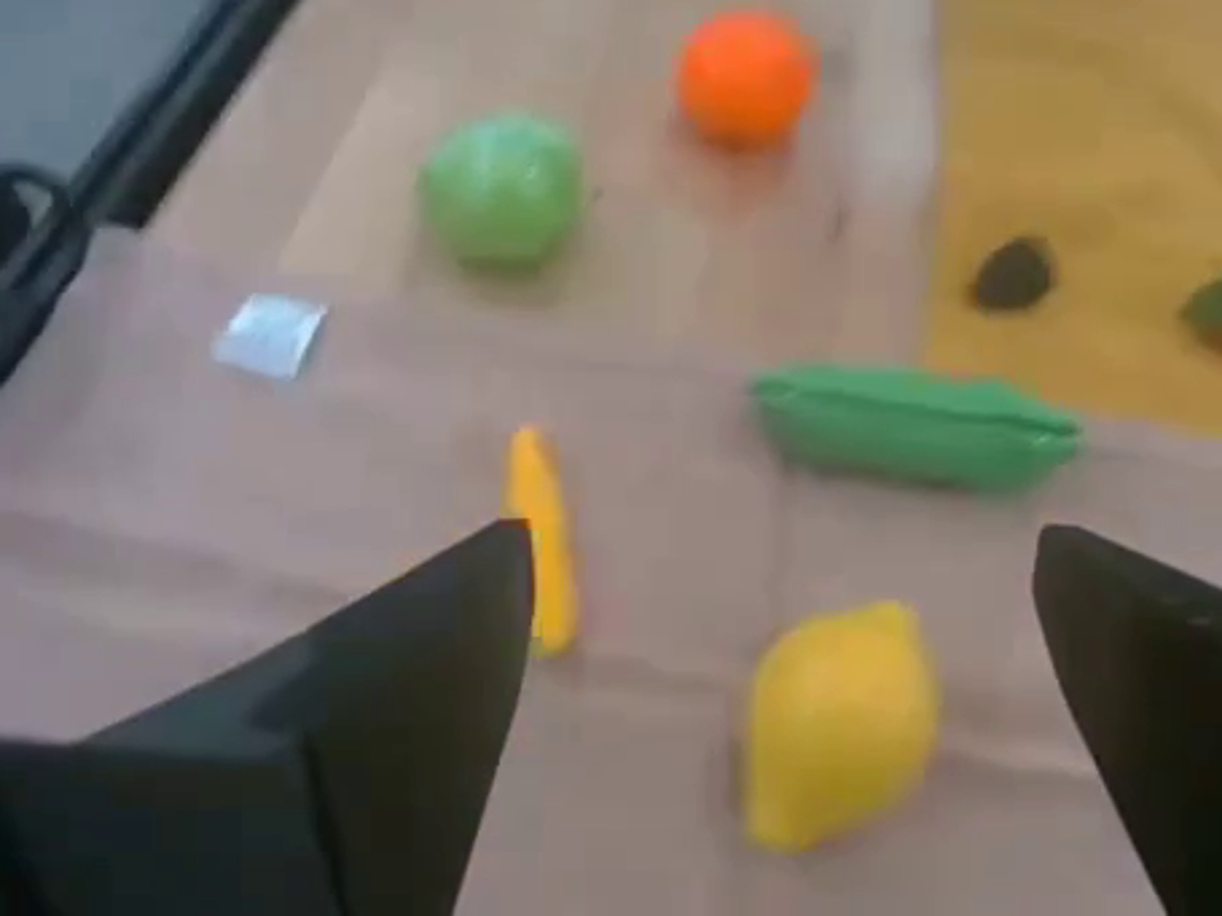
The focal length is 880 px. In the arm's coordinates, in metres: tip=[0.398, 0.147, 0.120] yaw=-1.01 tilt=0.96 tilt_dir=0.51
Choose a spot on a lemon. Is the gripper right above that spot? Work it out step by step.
Lemon: at (841, 721)
Spot straight below the gripper: (711, 794)
Offset right in the image ~ 0.026 m
Offset up in the image ~ 0.009 m
Image right, in the arm's axes = (cos(yaw), sin(yaw)) = (cos(-1.01), sin(-1.01)) = (0.532, -0.847)
Image up, in the arm's axes = (-sin(yaw), cos(yaw)) = (0.847, 0.532)
Move = offset right * image right + offset up * image up = 0.026 * (0.532, -0.847) + 0.009 * (0.847, 0.532) = (0.021, -0.017) m
Goal = tip + move = (0.398, 0.147) + (0.021, -0.017) = (0.419, 0.130) m
Length of the move = sqrt(0.021**2 + (-0.017)**2) = 0.027 m
Lined up (within 0.02 m)? 0.027 >= 0.02, so no
